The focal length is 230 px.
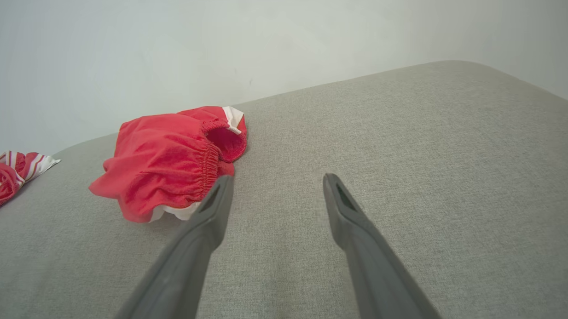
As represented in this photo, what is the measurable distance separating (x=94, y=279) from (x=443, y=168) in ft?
1.23

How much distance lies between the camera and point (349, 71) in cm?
62.7

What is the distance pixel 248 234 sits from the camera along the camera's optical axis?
0.706 ft

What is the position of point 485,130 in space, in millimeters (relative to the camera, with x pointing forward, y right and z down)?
(248, 229, -33)

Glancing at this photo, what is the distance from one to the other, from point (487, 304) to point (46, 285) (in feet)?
1.35

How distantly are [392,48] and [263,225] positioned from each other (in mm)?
595

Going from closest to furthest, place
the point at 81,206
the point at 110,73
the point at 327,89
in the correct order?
the point at 81,206, the point at 327,89, the point at 110,73

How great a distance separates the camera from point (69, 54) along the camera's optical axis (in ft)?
2.08

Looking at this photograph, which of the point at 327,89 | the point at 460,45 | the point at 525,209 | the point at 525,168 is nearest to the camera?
the point at 525,209

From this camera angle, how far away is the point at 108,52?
0.63m

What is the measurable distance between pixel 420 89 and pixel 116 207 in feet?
1.54

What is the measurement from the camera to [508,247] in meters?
0.15

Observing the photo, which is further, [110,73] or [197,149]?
[110,73]

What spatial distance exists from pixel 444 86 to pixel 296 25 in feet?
1.26

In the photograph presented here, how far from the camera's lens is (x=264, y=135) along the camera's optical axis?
337mm

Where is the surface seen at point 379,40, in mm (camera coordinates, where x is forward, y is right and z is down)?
(583, 244, -302)

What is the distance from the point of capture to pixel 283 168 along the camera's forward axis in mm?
269

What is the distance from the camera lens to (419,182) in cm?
21.4

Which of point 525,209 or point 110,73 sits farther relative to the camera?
point 110,73

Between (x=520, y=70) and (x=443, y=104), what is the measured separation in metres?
0.55

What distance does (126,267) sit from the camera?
22.0 centimetres

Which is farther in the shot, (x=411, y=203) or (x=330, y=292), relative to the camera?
(x=411, y=203)

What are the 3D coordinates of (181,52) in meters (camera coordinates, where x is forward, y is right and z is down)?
(0.624, -0.274, -0.289)
